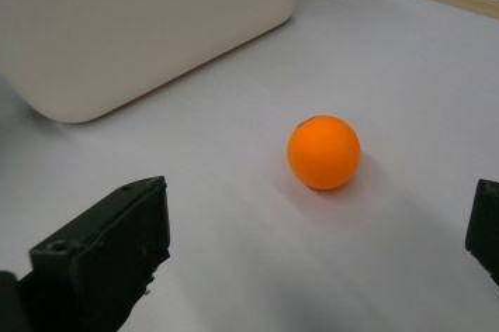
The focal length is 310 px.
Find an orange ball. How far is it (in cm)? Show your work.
Location: (325, 147)
Opposite edges: (307, 185), (340, 119)
Apparent size = √((340 - 307)² + (185 - 119)²) = 74 px
True size ≈ 3.9 cm
Distance from the camera = focal length · true size / apparent size = 310 · 3.9 / 74 = 16.3 cm
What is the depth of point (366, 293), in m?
0.14
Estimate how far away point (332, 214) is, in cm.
16.7
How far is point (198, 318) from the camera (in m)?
0.14
